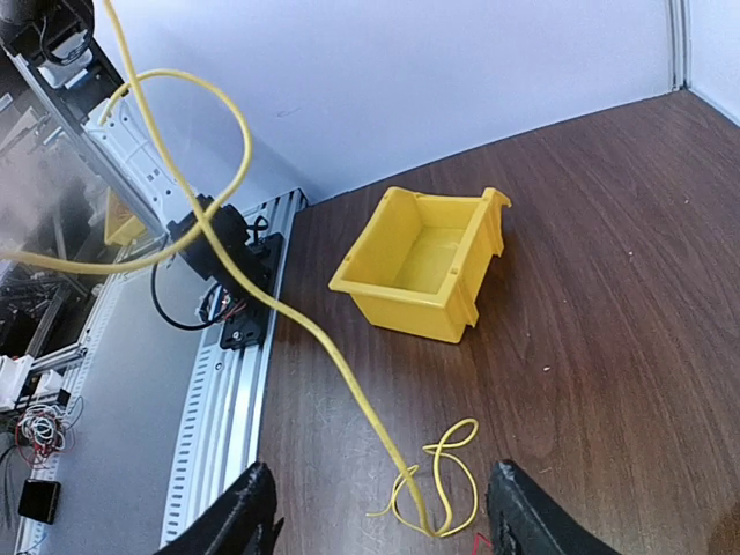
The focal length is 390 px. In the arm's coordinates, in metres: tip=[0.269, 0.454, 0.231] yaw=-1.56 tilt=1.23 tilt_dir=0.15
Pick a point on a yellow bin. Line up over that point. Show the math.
Yellow bin: pixel (422, 266)
Spot straight below the gripper: (487, 544)
Offset right in the picture: about -0.025 m
Offset up in the picture: about 0.286 m
Picture right, in the arm's axes = (cos(yaw), sin(yaw)) = (cos(-1.56), sin(-1.56)) = (0.011, -1.000)
Picture up, in the arm's axes = (-sin(yaw), cos(yaw)) = (1.000, 0.011)
Move = offset right * picture right + offset up * picture up = -0.025 * (0.011, -1.000) + 0.286 * (1.000, 0.011) = (0.286, 0.028) m
Goal = tip + move = (0.269, 0.454) + (0.286, 0.028) = (0.555, 0.482) m
Distance to move = sqrt(0.286^2 + 0.028^2) = 0.287 m
Lined up before moving (within 0.02 m)? 0.287 >= 0.02, so no
